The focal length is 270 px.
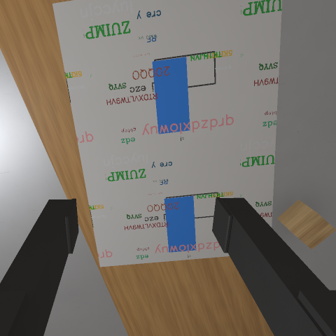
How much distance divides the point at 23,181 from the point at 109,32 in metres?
0.186

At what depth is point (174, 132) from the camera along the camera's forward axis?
292 mm

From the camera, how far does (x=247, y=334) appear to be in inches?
15.44

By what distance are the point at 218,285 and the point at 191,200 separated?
0.412ft

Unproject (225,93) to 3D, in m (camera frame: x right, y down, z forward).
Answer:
(0.057, -0.075, 0.287)

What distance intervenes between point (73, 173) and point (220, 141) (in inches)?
6.52

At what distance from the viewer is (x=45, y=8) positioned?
239 mm

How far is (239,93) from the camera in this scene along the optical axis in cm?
28.8

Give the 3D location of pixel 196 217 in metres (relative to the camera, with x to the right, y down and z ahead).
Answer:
(0.032, 0.058, 0.327)

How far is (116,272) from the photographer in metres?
0.339

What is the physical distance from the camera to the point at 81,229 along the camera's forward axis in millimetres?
315

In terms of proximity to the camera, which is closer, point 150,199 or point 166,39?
point 166,39

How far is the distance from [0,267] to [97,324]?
15.4cm

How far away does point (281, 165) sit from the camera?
32.0 centimetres

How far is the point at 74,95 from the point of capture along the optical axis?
266 millimetres

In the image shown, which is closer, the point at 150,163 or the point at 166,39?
the point at 166,39
